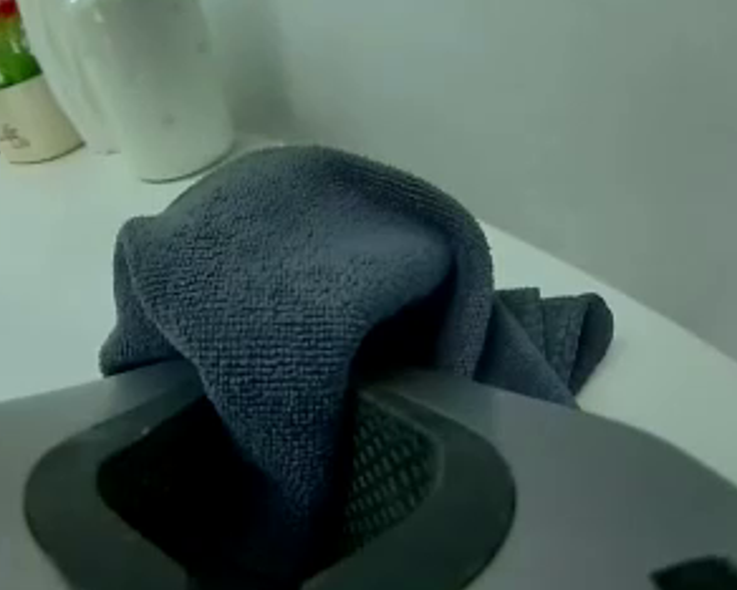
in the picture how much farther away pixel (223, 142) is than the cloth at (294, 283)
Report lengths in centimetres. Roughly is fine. Approx. 15 centimeters.
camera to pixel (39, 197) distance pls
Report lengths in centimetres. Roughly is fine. Approx. 22 centimeters.
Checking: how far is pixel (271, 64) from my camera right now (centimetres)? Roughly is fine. Approx. 23 centimeters.
